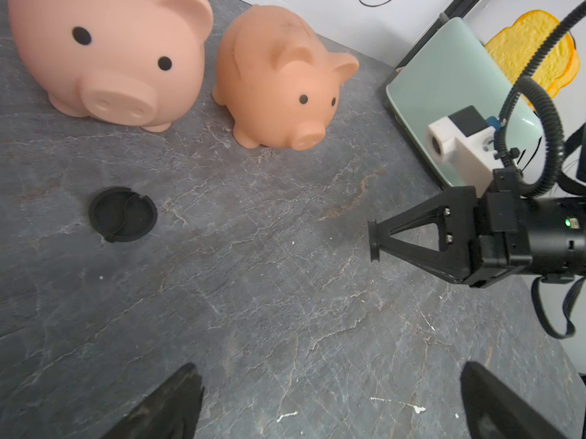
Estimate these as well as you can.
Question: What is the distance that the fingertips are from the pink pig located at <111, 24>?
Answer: approximately 18.6cm

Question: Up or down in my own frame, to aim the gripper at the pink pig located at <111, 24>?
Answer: up

